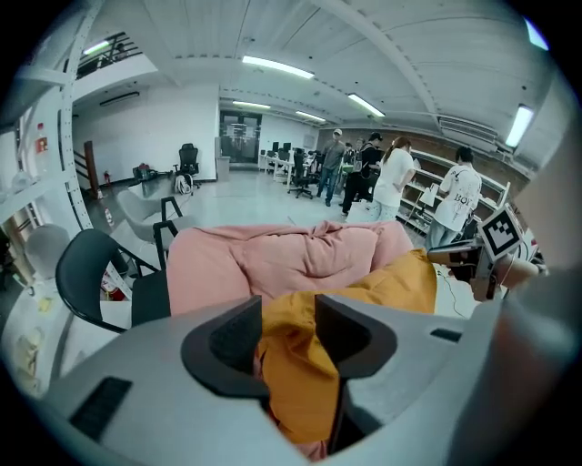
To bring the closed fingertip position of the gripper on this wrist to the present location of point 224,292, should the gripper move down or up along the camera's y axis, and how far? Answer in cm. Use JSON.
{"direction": "down", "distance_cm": 4.9}

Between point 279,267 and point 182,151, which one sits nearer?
point 279,267

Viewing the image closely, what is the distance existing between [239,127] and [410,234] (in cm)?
590.7

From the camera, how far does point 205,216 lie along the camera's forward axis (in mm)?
2025

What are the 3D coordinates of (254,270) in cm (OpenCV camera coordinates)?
(-6.5, 7.4, 24.5)

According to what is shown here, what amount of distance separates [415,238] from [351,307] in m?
3.490

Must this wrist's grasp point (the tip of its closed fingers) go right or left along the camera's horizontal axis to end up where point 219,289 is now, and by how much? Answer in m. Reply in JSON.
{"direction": "left", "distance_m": 0.121}

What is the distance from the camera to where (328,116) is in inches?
167.16

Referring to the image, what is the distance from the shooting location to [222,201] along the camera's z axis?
8.367 feet

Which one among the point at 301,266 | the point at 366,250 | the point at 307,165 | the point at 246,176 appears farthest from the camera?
the point at 246,176

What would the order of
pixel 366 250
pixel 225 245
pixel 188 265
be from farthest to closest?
pixel 366 250 → pixel 225 245 → pixel 188 265

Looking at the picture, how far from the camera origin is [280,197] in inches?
123.48

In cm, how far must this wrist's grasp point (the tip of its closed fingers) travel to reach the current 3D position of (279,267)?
14.9

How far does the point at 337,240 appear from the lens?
30.8cm

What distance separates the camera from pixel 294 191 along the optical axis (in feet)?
11.933

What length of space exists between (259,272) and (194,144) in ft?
13.622

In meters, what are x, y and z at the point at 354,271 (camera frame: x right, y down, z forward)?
(0.166, 0.105, 0.325)

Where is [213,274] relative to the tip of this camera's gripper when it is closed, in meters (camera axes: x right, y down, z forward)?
(-0.131, 0.018, 0.091)

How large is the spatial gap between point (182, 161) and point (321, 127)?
5276 millimetres

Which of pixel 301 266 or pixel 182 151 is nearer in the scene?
pixel 301 266

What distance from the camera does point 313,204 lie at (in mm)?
3082

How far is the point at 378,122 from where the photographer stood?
326.6cm

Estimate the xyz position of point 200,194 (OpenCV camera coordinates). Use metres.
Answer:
(-1.995, -0.819, 2.730)

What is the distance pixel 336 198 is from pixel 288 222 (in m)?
2.076

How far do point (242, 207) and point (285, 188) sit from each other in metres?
1.663

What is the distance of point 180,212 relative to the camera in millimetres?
1031

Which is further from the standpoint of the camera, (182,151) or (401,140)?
(182,151)
